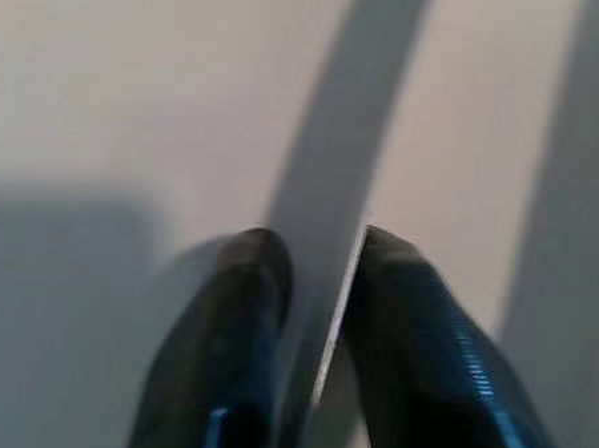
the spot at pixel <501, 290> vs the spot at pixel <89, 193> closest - The spot at pixel <501, 290>
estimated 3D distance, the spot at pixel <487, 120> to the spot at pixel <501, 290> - 1.4 inches
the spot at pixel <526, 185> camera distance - 4.2 inches
